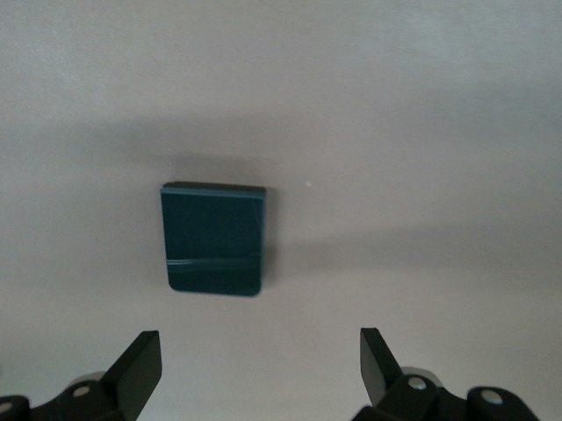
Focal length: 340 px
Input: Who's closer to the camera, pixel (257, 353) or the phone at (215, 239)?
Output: The phone at (215, 239).
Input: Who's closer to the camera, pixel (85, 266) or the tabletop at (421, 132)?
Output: The tabletop at (421, 132).
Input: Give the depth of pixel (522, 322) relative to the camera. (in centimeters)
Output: Approx. 26.6 cm.
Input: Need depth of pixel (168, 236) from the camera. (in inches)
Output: Approx. 9.5 in.
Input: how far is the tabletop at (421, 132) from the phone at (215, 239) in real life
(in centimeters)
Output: Approx. 15.6 cm.
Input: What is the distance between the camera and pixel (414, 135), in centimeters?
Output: Approx. 22.1 cm.
